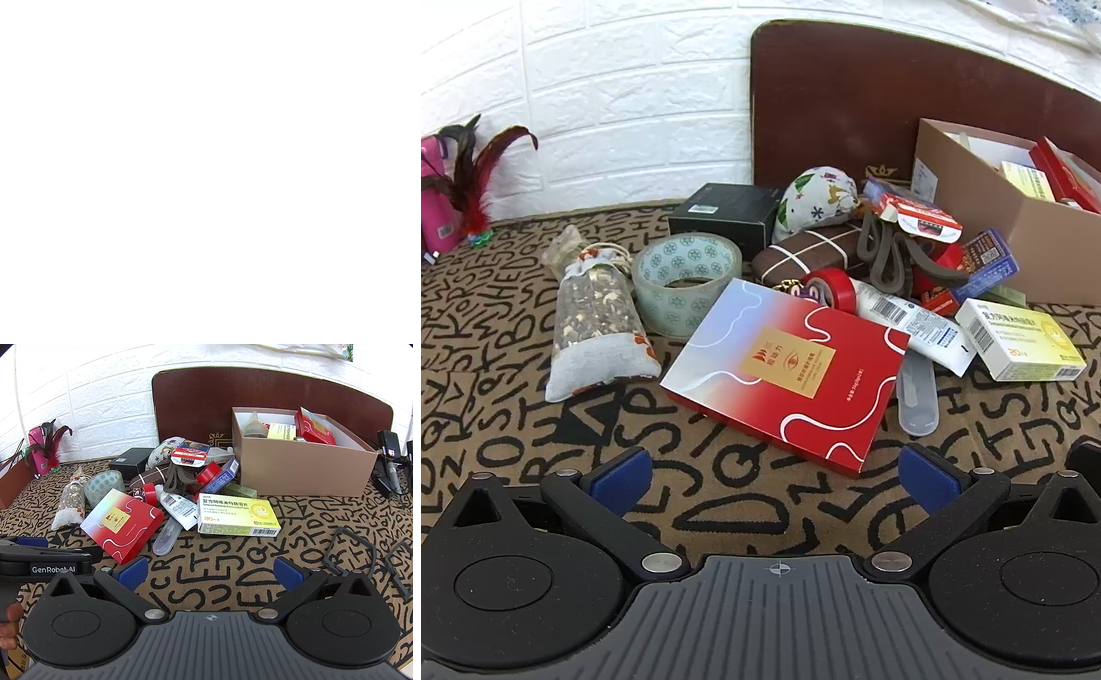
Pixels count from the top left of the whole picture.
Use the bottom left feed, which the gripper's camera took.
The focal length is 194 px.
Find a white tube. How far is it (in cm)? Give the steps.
Pixel: (178, 505)
Edge pixels: (169, 513), (184, 497)
Apparent size = √((184 − 169)² + (513 − 497)²) = 22 px
Real size ≈ 3.9 cm
Depth = focal length × real size ÷ apparent size = 194 × 3.9 ÷ 22 = 34.4 cm
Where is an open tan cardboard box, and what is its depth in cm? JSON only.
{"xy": [304, 468], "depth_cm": 32.5}
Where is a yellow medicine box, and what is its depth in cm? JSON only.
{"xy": [237, 515], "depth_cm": 28.1}
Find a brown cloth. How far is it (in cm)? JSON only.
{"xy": [221, 576], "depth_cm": 23.8}
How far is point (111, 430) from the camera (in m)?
0.551
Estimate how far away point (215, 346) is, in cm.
39.9
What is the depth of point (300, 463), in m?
0.319
